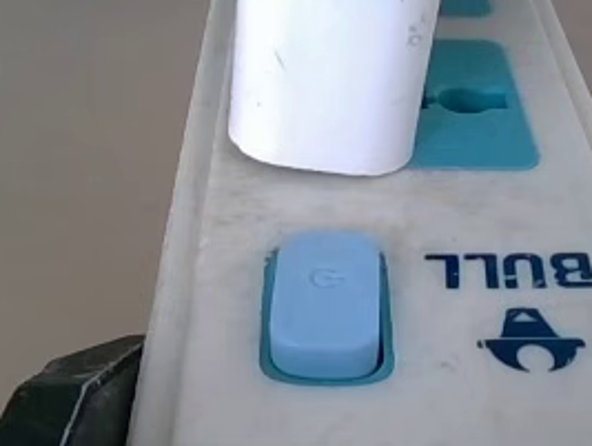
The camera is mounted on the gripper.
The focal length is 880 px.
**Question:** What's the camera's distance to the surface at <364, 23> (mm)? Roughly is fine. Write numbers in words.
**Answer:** Eighty-eight millimetres.

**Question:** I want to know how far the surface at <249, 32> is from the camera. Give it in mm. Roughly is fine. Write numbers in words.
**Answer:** Ninety-four millimetres.

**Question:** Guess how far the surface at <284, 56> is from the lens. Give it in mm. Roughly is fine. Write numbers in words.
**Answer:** Ninety-one millimetres.

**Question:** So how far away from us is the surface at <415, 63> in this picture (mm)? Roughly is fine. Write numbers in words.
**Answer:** Ninety-five millimetres.

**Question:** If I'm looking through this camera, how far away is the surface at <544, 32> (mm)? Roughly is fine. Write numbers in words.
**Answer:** One hundred twenty-seven millimetres.

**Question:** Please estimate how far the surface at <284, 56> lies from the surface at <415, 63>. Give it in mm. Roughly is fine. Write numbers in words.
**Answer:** Fourteen millimetres.

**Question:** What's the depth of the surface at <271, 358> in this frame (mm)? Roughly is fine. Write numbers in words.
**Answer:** Eighty-one millimetres.

